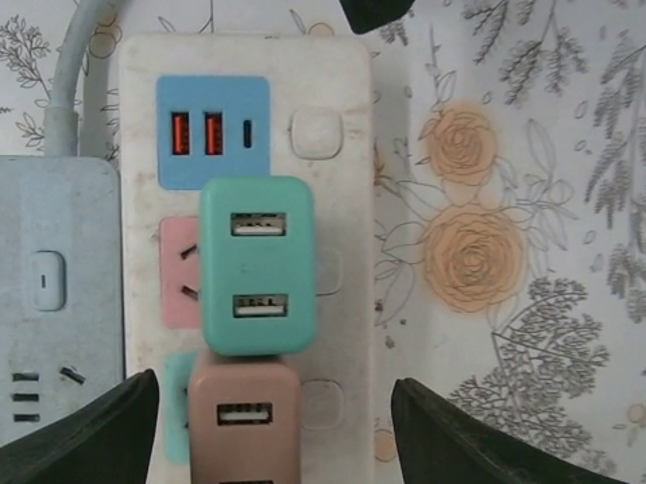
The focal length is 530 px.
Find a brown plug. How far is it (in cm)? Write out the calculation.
Location: (243, 445)
Edges: (190, 443), (300, 443)
Size in pixels = 300 − 190 = 110 px
True size ≈ 2.5 cm
Distance = focal length × true size / size in pixels = 530 × 2.5 / 110 = 12.0 cm
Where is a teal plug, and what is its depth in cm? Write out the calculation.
Location: (255, 264)
Edges: (255, 175), (259, 355)
Size in pixels = √((259 − 255)² + (355 − 175)²) = 180 px
True size ≈ 4.0 cm
Distance = focal length × true size / size in pixels = 530 × 4.0 / 180 = 11.8 cm
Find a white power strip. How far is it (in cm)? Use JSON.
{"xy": [348, 403], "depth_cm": 16.8}
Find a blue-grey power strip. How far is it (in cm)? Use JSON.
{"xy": [46, 321], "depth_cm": 16.2}
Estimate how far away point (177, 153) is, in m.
0.16
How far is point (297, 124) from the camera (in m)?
0.16
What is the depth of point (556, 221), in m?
0.20
